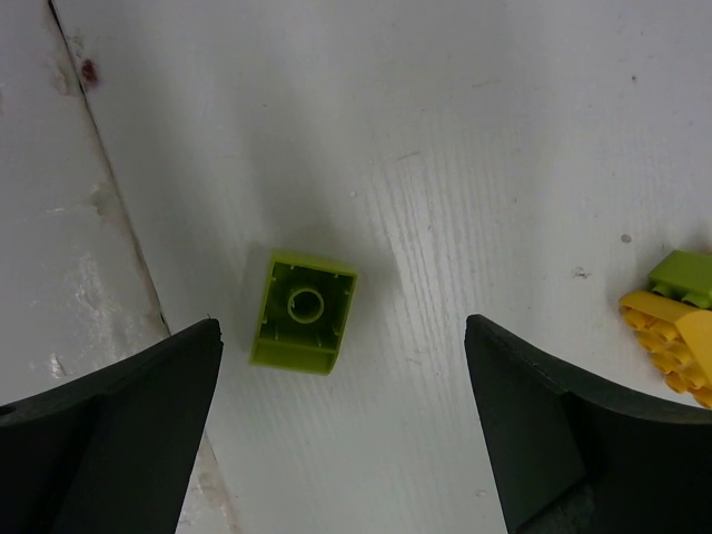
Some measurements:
I'm trying to figure out if the yellow brick @ column 673, row 339 or the lime green lego brick @ column 304, row 310 is closer to the camera. Which? Answer in a sentence. -> Of the yellow brick @ column 673, row 339 and the lime green lego brick @ column 304, row 310, nearest the camera position is the lime green lego brick.
Camera-to-surface at column 323, row 207 range, in millimetres? Answer in a sentence. -> The distance from the camera to the surface at column 323, row 207 is 173 mm.
Let me know the depth of the white desk @ column 445, row 134. [millimetres] Answer in a sentence. -> The white desk @ column 445, row 134 is at a depth of 176 mm.
If you measured from the camera, would the surface at column 454, row 333 or the surface at column 539, row 425 be closer? Answer in a sentence. -> Between the surface at column 454, row 333 and the surface at column 539, row 425, the lens is nearest to the surface at column 539, row 425.
Please determine how far apart the surface at column 539, row 425 and the yellow brick @ column 673, row 339 are. [millimetres] Answer in a sentence. -> Taking depth into account, the surface at column 539, row 425 and the yellow brick @ column 673, row 339 are 146 mm apart.
farther from camera: the surface at column 560, row 402 than the surface at column 310, row 23? Return a boolean. -> False
